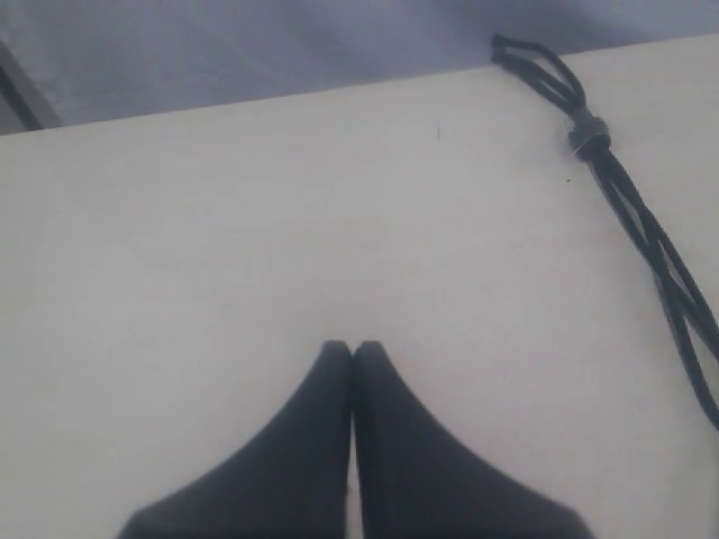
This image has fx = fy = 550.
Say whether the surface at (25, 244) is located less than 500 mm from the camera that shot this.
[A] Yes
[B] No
[A]
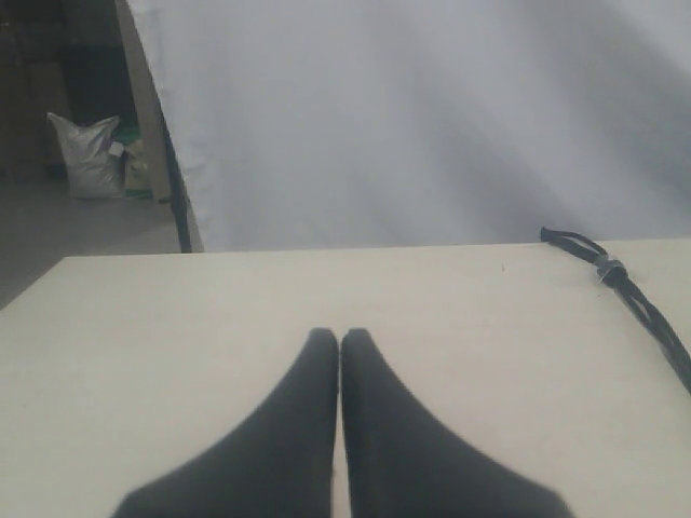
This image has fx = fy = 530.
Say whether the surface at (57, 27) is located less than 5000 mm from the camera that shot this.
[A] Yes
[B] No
[A]
